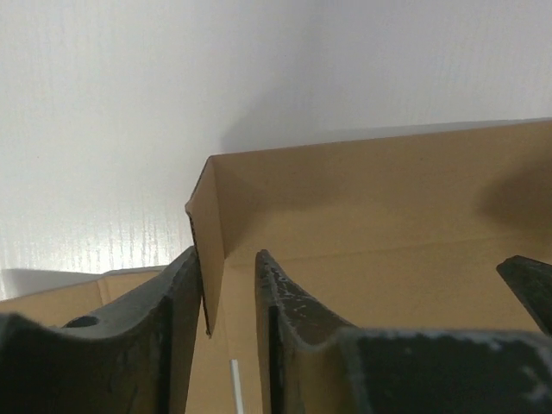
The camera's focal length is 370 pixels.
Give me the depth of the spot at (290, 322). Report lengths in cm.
Estimated at 7.6 cm.

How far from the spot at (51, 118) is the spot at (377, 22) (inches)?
Roughly 6.1 in in a straight line.

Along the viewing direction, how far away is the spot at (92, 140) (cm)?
I'd say 16.9 cm.

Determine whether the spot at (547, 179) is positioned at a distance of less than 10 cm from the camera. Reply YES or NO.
NO

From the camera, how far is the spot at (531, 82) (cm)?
Maybe 18.5 cm.

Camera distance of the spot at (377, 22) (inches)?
Roughly 6.7 in.

